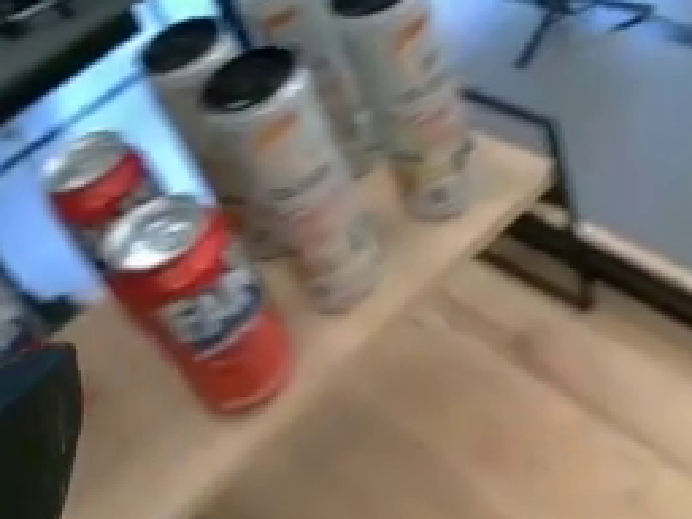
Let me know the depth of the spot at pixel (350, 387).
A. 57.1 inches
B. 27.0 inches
B
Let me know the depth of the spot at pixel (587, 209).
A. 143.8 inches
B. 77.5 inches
B
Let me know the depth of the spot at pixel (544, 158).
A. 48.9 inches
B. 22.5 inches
B
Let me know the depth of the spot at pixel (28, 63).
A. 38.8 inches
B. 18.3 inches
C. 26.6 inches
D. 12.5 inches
A
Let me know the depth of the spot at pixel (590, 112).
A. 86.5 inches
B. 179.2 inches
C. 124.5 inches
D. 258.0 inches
A
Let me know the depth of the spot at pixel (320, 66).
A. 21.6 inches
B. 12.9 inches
A
